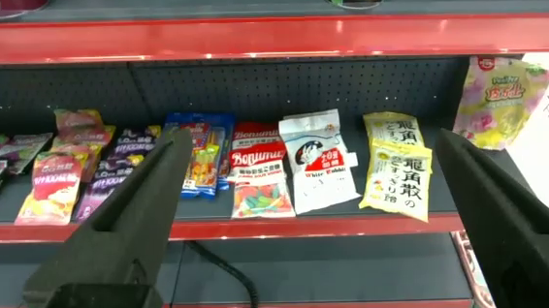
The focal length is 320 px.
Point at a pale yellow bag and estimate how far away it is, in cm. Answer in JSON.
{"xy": [503, 98], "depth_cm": 69.1}
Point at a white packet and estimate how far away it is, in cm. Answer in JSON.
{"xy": [312, 160], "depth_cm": 68.3}
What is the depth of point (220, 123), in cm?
77.8
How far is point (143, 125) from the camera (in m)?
0.826
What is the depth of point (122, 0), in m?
0.359
